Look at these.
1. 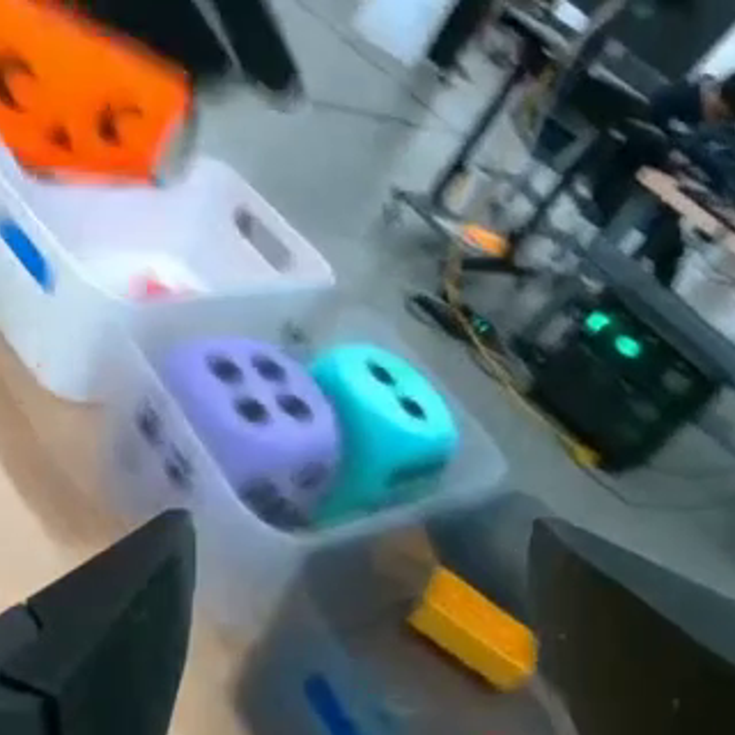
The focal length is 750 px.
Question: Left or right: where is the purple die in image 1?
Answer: left

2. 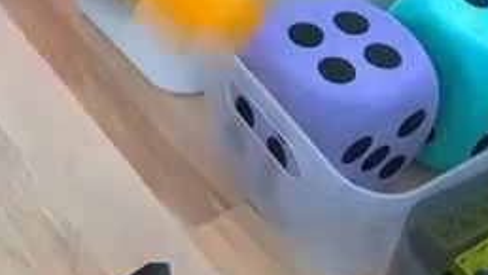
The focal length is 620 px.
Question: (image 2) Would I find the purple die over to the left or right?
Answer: right

